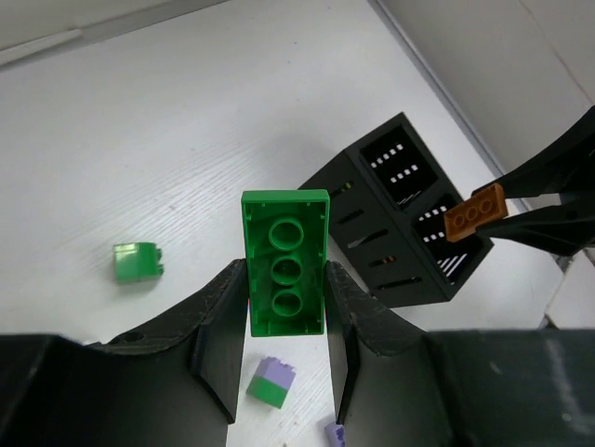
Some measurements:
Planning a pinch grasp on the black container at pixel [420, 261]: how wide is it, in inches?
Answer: 6 in
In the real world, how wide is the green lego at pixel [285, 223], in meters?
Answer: 0.03 m
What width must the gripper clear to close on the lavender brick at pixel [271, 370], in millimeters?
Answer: 22 mm
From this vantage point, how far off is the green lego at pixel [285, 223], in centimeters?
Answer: 14 cm
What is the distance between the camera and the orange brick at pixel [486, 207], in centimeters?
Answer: 33 cm
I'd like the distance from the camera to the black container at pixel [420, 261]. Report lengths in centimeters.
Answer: 37 cm
